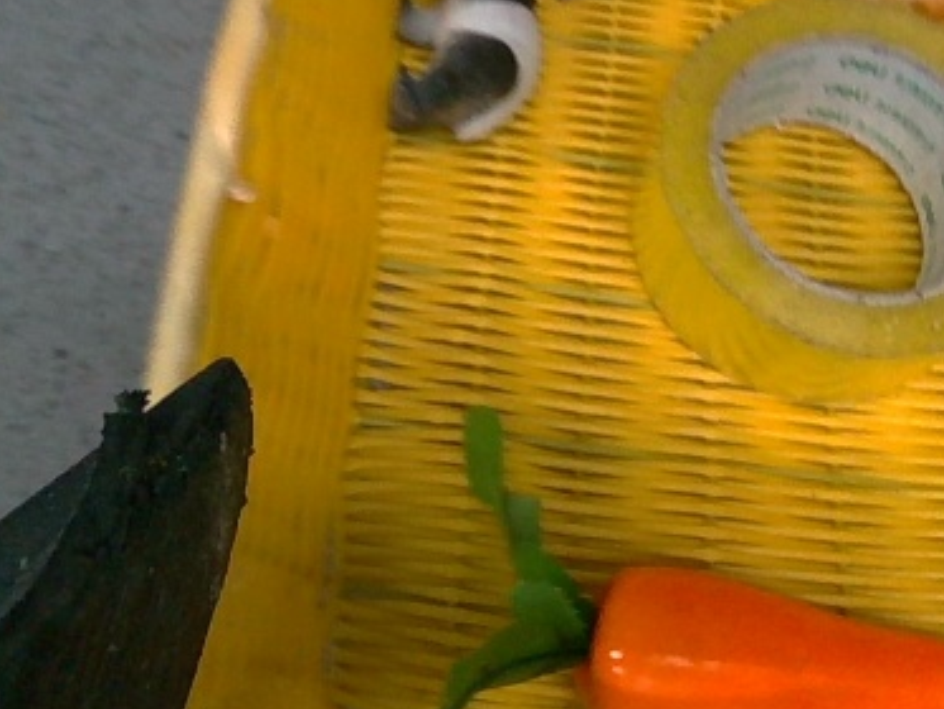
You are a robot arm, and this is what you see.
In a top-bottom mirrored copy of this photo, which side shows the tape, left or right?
right
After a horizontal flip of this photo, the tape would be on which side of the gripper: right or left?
left
